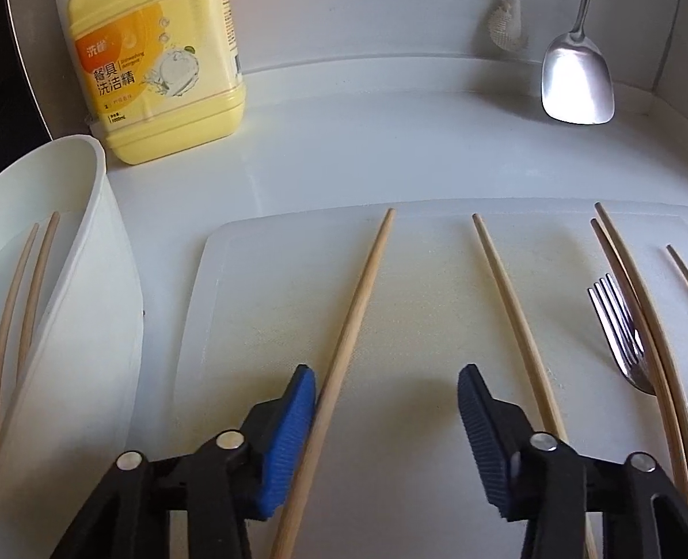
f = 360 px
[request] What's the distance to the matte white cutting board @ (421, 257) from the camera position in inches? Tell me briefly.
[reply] Around 6.5 in.
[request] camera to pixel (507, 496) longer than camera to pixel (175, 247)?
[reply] no
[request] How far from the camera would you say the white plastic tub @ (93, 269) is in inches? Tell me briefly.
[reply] Roughly 4.0 in.
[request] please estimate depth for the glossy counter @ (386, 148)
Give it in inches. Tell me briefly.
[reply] I'd say 9.8 in.
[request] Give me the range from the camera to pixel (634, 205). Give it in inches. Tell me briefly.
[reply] 7.2 in.
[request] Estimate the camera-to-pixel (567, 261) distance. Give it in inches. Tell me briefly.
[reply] 6.1 in from the camera.
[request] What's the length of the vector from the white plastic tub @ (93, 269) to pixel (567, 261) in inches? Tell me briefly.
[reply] About 8.3 in.
